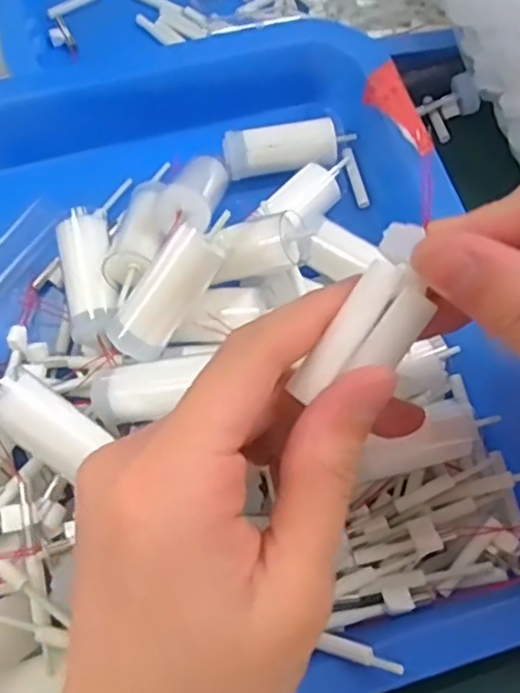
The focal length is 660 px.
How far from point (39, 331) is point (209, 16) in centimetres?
19.9

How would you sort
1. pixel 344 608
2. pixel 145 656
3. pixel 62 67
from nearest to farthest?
pixel 145 656 < pixel 344 608 < pixel 62 67

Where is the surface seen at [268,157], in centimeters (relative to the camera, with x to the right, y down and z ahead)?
(0.4, -8.2, 28.4)

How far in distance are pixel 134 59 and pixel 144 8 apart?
4.0 centimetres

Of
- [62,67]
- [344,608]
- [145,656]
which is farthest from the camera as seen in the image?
[62,67]

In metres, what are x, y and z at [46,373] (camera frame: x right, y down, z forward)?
(-0.082, 0.010, 0.254)

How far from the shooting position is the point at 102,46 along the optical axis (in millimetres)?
334

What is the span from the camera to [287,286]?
9.85 inches

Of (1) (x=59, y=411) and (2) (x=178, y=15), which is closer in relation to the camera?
(1) (x=59, y=411)

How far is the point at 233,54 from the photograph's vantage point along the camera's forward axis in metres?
0.307

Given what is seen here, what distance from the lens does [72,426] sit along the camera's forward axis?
219 millimetres

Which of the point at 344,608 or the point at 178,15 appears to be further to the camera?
the point at 178,15

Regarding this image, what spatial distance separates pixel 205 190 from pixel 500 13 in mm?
148

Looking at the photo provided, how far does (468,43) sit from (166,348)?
19.9 cm

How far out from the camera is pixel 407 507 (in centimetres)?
22.6

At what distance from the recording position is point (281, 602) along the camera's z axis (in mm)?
142

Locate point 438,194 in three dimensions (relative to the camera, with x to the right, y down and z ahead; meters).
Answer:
(0.072, -0.061, 0.262)

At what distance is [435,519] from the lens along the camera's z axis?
22.4cm

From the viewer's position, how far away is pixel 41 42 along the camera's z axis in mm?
334

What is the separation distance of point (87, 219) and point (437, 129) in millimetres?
184

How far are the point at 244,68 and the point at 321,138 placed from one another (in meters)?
0.056

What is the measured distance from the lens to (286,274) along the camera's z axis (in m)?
0.250

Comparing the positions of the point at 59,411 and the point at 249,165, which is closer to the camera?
the point at 59,411
